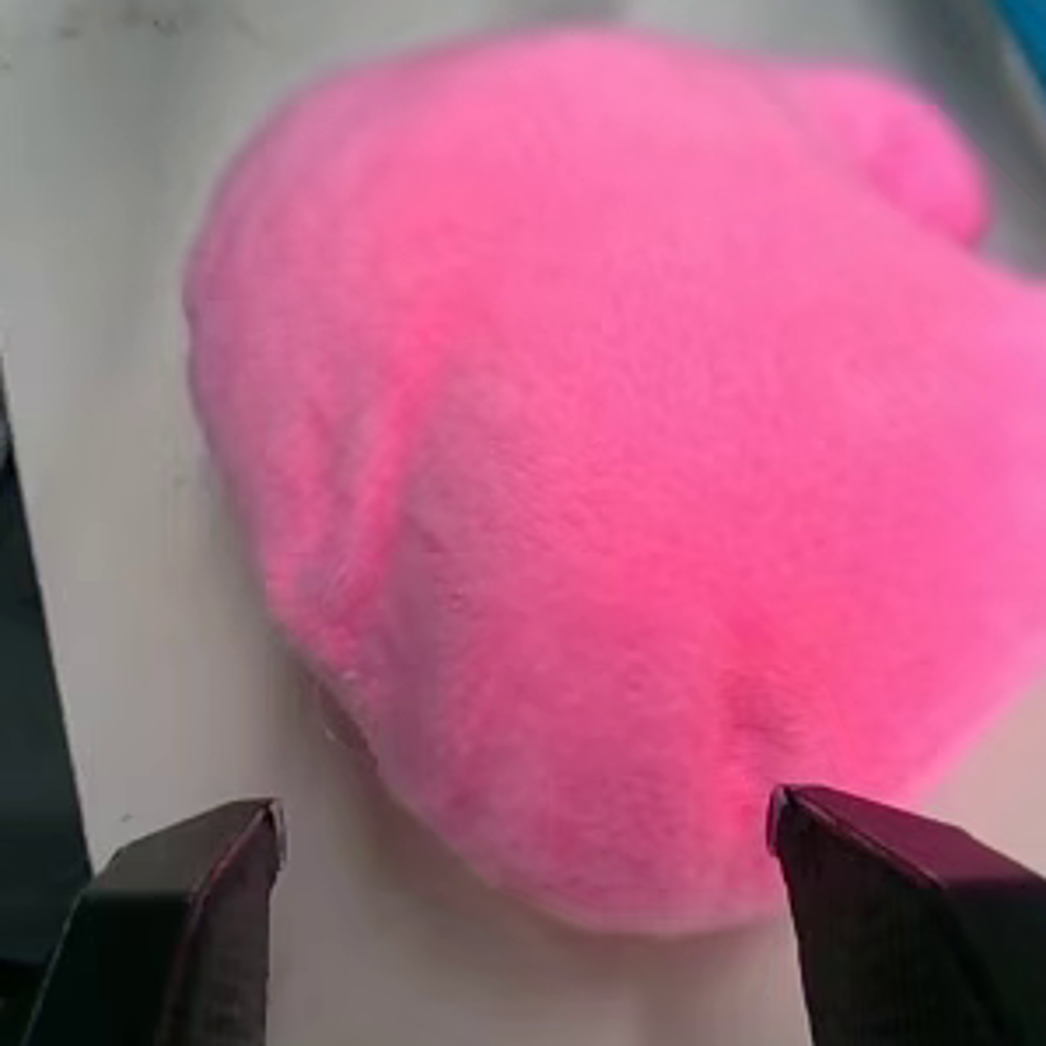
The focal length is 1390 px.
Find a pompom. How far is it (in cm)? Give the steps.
Location: (683, 463)
Edges: (343, 73), (968, 748)
Size in the image = sqrt((968 - 343)**2 + (748 - 73)**2) = 920 px
True size ~ 7.9 cm
Depth = focal length * true size / size in the image = 1390 * 7.9 / 920 = 11.9 cm
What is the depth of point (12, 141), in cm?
22.0
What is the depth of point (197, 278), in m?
0.120
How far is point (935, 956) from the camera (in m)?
0.074
